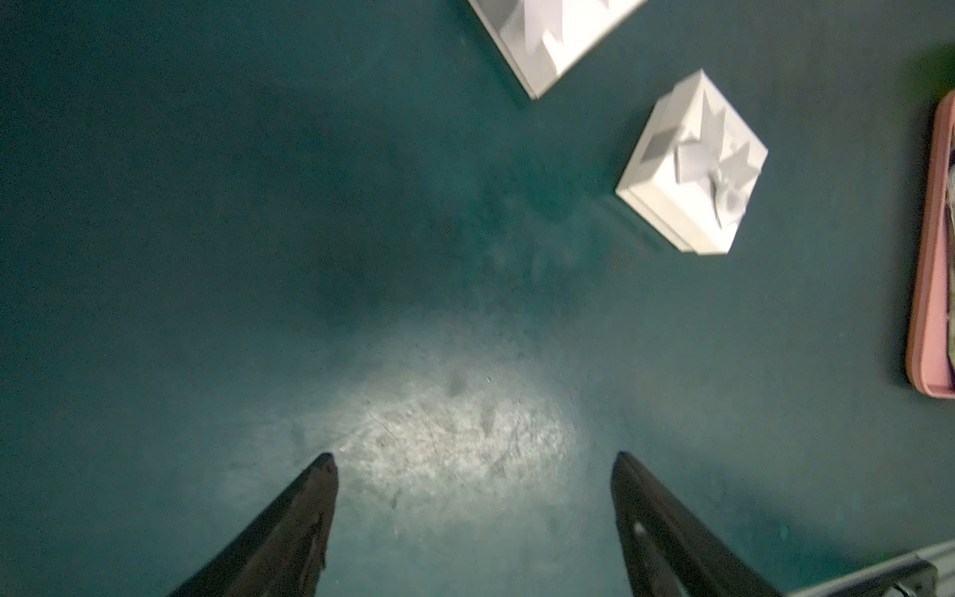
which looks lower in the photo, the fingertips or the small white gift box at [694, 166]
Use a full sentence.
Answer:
In the photo, the fingertips appear lower than the small white gift box at [694, 166].
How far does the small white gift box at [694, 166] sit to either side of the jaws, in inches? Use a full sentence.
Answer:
In the left-right direction, the small white gift box at [694, 166] is displaced from the claw by 5.3 in to the right.
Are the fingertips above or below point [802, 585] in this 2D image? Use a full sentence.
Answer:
The fingertips appear above point [802, 585] in the 2D image.
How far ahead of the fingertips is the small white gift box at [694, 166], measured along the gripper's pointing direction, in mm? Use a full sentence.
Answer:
The gripper's remaining advance to be level with the small white gift box at [694, 166] is 148 mm.
